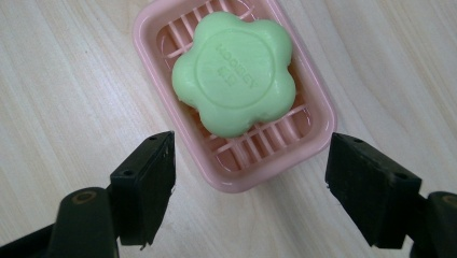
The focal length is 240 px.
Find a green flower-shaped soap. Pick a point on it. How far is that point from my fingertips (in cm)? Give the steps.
Where the fingertips would meet: at (246, 142), depth ≈ 11.2 cm
Green flower-shaped soap: at (234, 81), depth ≈ 11.3 cm
Forward = object depth − fingertip depth = 11.3 − 11.2 = 0.1 cm
Right of the fingertips ≈ -0.6 cm
Down from the fingertips ≈ -3.0 cm
Total distance = √(forward² + right² + down²) = √(0.1² + (-0.6)² + (-3.0)²) = 3.1 cm
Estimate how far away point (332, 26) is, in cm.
16.2
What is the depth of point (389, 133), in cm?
16.1
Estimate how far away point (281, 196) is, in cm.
16.4
